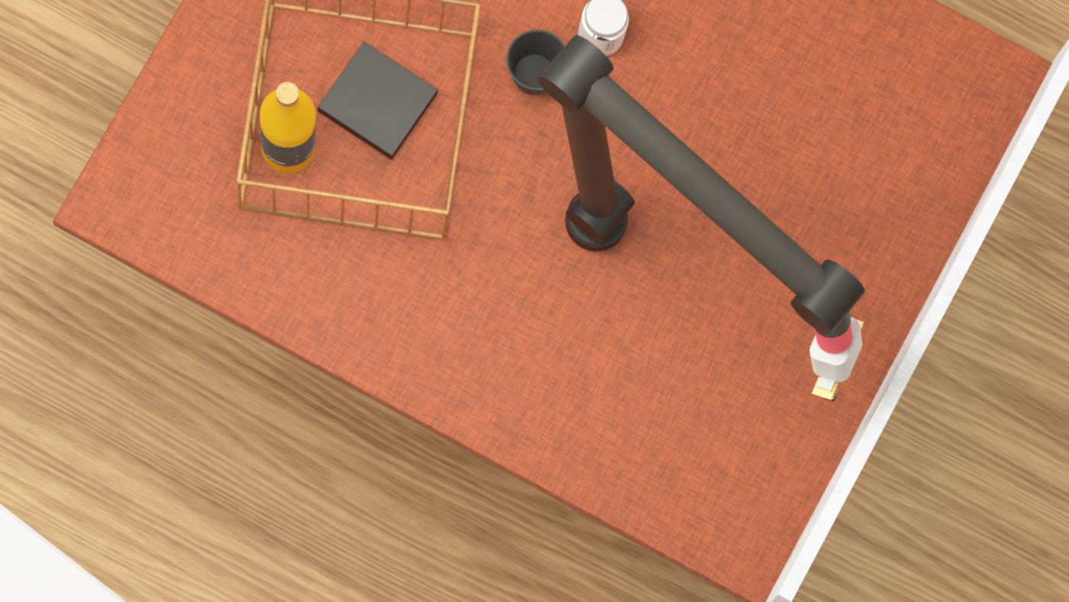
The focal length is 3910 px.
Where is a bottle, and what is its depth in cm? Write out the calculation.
Location: (288, 128)
Opposite edges: (260, 127), (314, 127)
Size in pixels = 314 − 260 = 54 px
Physical size ≈ 7.4 cm
Distance from the camera = focal length × physical size / size in pixels = 3910 × 7.4 / 54 = 535.8 cm
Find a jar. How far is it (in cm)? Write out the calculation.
Location: (605, 24)
Opposite edges: (581, 19), (625, 30)
Size in pixels = √((625 − 581)² + (30 − 19)²) = 45 px
Physical size ≈ 6.3 cm
Distance from the camera = focal length × physical size / size in pixels = 3910 × 6.3 / 45 = 547.4 cm
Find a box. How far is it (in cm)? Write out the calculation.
Location: (377, 100)
Opposite edges: (340, 75), (415, 125)
Size in pixels = √((415 − 340)² + (125 − 75)²) = 90 px
Physical size ≈ 12.7 cm
Distance from the camera = focal length × physical size / size in pixels = 3910 × 12.7 / 90 = 551.7 cm
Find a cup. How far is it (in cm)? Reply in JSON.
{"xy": [531, 58], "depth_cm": 554.6}
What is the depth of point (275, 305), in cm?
545.8
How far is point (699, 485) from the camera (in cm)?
544.1
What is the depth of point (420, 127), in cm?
552.1
